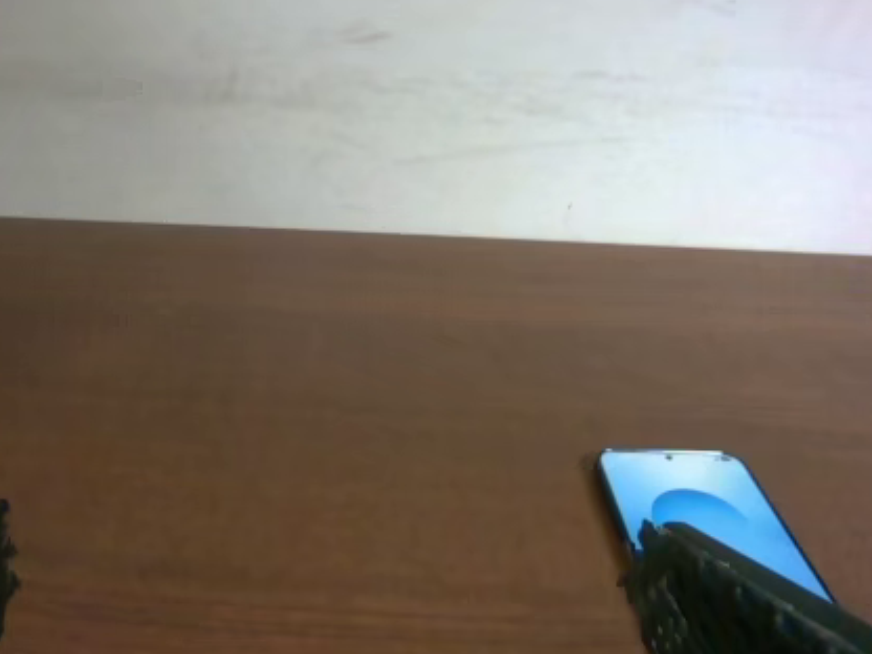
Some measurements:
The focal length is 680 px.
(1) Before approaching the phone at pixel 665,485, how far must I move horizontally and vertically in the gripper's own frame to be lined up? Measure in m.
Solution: Right 0.165 m; down 0.154 m
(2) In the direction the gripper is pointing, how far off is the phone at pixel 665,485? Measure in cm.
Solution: 19.5 cm
